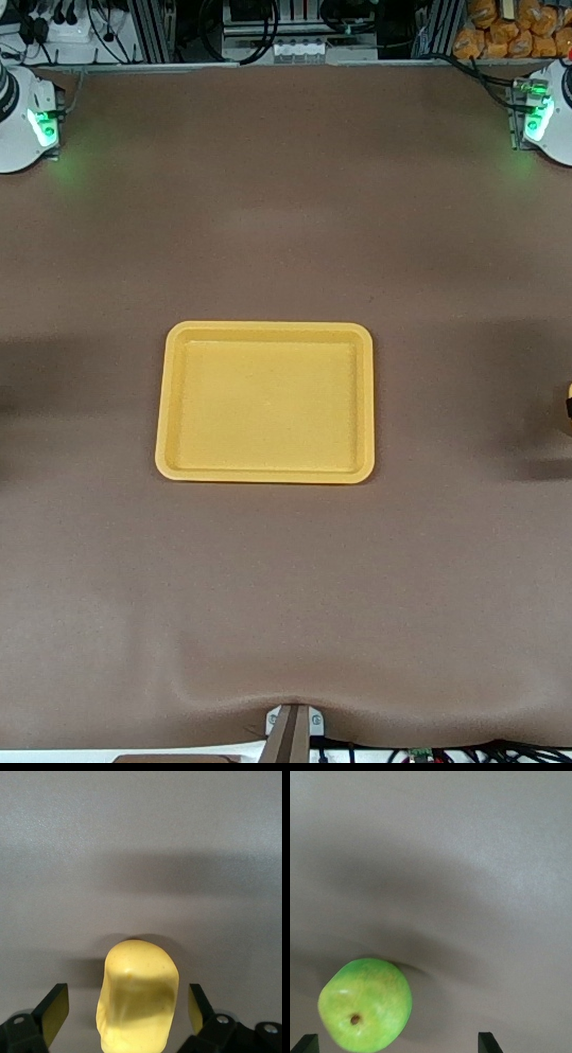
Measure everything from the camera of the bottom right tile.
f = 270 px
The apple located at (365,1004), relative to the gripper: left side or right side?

left

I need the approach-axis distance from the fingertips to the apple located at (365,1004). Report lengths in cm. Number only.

4.4

